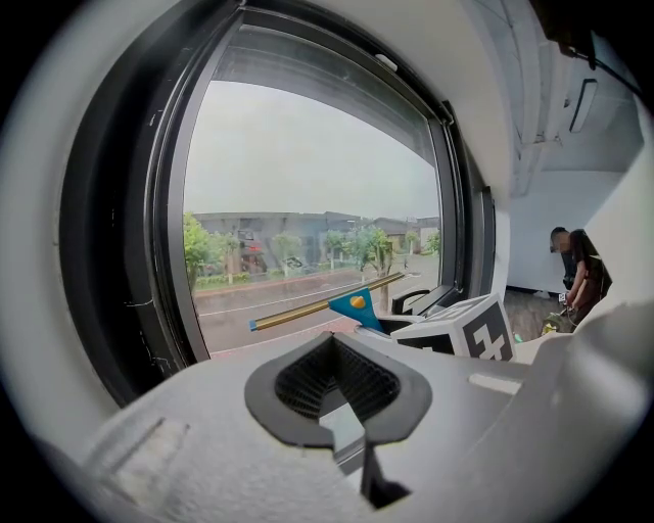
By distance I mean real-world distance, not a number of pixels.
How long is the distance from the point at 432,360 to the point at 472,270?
26.30 inches

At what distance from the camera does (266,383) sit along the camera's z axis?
0.168 feet

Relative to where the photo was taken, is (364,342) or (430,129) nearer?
(364,342)

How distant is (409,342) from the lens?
110 mm

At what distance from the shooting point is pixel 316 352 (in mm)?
83

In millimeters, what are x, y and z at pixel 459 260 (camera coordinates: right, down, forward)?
(502, 10, 492)

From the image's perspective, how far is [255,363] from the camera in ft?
0.211

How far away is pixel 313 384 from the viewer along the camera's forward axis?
0.078 m

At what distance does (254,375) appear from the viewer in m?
0.055

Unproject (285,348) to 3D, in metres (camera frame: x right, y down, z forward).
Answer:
(-0.025, 0.052, 0.079)

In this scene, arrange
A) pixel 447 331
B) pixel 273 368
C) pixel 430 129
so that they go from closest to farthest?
pixel 273 368
pixel 447 331
pixel 430 129

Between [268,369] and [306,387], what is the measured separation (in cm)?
2.9

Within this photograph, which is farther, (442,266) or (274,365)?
(442,266)

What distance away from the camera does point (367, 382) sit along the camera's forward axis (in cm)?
6.9

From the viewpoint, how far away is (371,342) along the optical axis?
0.285ft

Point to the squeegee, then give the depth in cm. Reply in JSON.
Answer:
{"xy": [352, 303], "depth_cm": 25.8}

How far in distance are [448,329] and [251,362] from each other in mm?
123
